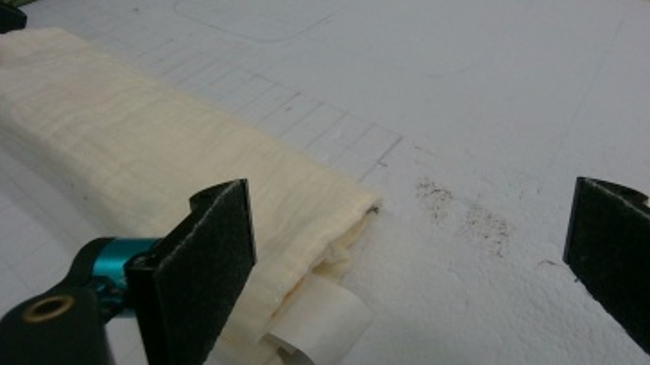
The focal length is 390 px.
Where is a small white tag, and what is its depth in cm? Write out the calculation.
Position in the image: (319, 326)
Edge pixels: (300, 352), (343, 288)
Apparent span = sqrt((343 - 300)^2 + (352 - 288)^2) = 77 px
Real span: about 2.8 cm
Depth = focal length * real span / apparent span = 390 * 2.8 / 77 = 14.2 cm
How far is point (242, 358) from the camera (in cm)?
13.8
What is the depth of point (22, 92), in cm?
22.4
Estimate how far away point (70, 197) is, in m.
0.196
